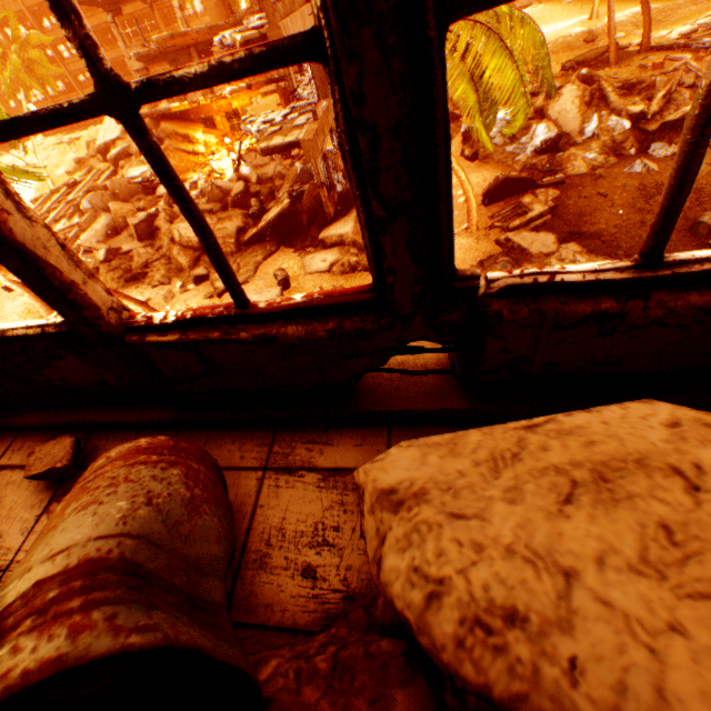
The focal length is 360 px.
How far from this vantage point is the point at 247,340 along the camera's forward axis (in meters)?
1.46

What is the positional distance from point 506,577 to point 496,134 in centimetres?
2106

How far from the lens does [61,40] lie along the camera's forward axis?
139 ft

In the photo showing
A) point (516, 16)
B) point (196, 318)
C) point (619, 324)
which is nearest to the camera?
point (619, 324)

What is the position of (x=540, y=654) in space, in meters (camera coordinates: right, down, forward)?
(0.31, 0.51, 0.60)

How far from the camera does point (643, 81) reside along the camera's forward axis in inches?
630

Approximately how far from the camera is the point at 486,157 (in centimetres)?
1739

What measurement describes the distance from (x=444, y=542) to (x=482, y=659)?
7.9 inches

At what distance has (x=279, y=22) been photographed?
10.5 m

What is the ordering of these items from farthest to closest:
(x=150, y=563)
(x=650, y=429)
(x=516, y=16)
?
(x=516, y=16) > (x=650, y=429) > (x=150, y=563)

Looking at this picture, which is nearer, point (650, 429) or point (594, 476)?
point (594, 476)

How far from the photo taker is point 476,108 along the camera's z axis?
28.0 feet

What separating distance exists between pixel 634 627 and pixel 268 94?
84.0ft

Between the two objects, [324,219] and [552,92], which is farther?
[324,219]

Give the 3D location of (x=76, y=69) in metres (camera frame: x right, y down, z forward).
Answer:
(-34.95, -35.78, 44.47)

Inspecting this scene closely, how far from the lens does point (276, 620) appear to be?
1.22 m

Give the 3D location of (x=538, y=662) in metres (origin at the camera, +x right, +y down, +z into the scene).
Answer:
(0.31, 0.52, 0.60)

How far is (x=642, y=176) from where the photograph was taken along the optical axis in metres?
14.2

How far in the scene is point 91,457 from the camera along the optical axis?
1877 millimetres

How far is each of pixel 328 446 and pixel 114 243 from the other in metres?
24.0

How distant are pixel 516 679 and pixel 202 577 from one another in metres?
0.71

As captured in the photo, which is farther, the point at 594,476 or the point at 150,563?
the point at 594,476

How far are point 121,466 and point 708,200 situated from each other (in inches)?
738
